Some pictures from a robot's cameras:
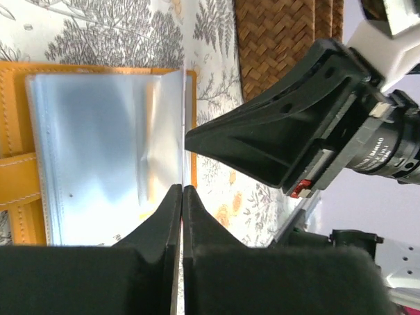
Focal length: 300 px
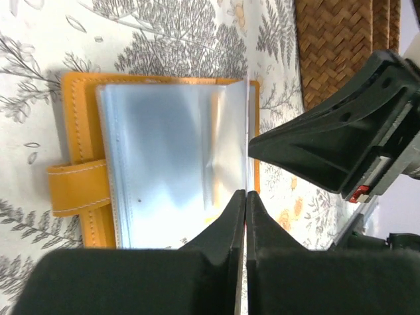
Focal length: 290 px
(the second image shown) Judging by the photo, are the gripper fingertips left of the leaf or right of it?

Right

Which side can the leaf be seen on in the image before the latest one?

Left

